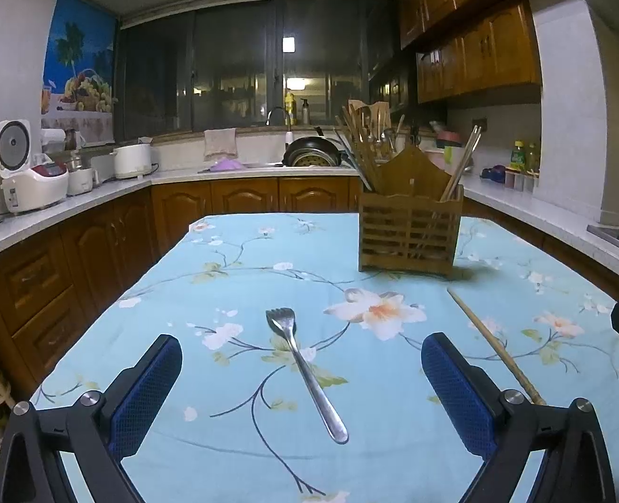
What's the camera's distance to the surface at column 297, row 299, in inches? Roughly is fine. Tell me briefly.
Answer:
The surface at column 297, row 299 appears at a camera distance of 14 in.
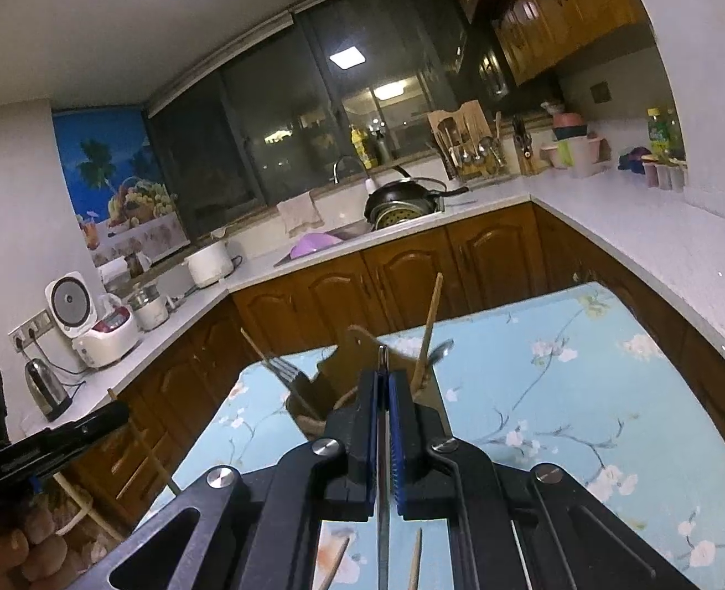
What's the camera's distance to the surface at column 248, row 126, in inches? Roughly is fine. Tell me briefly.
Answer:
The surface at column 248, row 126 appears at a camera distance of 77 in.
